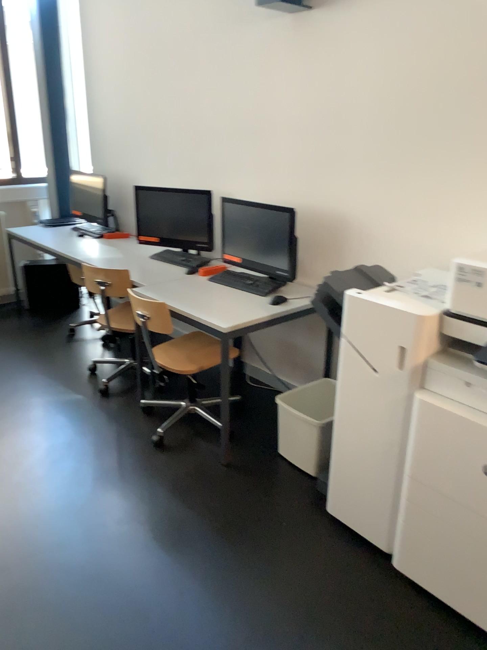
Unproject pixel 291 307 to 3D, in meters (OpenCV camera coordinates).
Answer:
(0.24, -0.05, 2.64)

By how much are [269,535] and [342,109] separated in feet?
6.54

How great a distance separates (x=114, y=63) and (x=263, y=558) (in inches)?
147

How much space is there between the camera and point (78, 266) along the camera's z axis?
3473mm

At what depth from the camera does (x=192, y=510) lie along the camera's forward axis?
233 cm

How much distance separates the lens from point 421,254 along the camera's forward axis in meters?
2.49

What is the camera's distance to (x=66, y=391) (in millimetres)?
3336

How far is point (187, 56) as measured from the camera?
3451 millimetres

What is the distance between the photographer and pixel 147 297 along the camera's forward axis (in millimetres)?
2832

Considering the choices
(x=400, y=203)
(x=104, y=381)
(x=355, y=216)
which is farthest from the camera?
(x=104, y=381)

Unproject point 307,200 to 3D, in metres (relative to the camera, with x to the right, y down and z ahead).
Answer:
(0.35, -0.64, 2.94)

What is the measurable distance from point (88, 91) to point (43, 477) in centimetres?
349

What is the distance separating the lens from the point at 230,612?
6.04 feet

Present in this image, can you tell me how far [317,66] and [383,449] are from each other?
6.20 ft

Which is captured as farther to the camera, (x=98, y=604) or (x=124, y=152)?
(x=124, y=152)

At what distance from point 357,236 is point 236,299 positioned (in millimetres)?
699

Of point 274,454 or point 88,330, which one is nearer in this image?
point 274,454

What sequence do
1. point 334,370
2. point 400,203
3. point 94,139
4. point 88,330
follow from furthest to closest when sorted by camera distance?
point 94,139, point 88,330, point 334,370, point 400,203

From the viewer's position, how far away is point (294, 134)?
2904mm

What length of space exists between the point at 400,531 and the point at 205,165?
253 cm

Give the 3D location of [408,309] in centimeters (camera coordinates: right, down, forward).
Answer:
(55, -3, 177)

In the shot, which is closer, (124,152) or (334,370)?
(334,370)

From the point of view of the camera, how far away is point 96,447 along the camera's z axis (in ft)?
9.09
